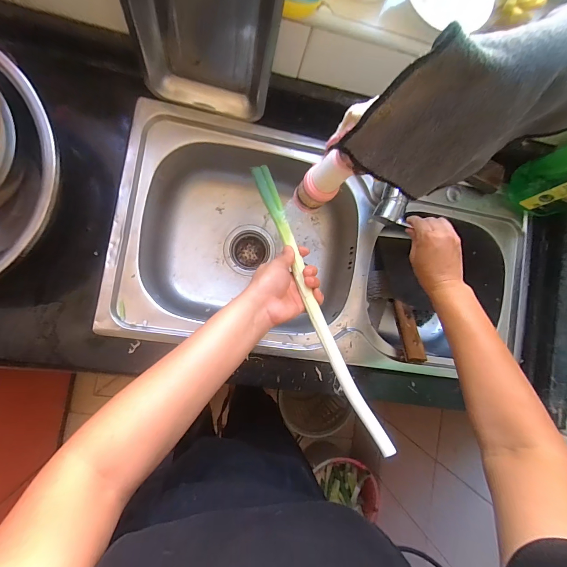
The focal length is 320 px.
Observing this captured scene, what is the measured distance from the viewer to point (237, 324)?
1.165 feet

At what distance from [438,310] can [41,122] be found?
0.56 m

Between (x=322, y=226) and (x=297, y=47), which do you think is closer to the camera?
(x=297, y=47)

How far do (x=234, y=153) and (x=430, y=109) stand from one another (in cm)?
52.2

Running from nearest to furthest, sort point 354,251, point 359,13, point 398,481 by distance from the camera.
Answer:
point 359,13 < point 354,251 < point 398,481

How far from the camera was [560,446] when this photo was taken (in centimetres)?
32.0

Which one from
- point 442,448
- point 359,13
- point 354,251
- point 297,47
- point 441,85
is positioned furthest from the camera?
point 442,448

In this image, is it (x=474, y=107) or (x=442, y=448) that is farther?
(x=442, y=448)

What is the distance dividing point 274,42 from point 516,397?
503 mm

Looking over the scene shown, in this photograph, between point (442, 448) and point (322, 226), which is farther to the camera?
point (442, 448)

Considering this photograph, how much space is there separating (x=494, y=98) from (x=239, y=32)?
37.8cm

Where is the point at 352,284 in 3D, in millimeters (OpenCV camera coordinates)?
(126, 1, 591)

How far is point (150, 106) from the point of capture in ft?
1.73

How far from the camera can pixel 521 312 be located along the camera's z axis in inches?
24.39

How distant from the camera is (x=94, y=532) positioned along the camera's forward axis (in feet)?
0.74

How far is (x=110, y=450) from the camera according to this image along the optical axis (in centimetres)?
26.3

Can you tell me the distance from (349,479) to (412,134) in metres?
1.23

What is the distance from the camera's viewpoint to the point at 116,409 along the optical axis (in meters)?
0.29

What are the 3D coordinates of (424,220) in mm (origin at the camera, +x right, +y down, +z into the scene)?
(213, -95, 489)

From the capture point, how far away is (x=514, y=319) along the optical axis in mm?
622

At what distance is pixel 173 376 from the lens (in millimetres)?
312

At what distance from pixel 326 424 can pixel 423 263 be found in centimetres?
88.5

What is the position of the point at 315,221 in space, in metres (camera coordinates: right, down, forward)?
(0.072, -0.138, 0.719)
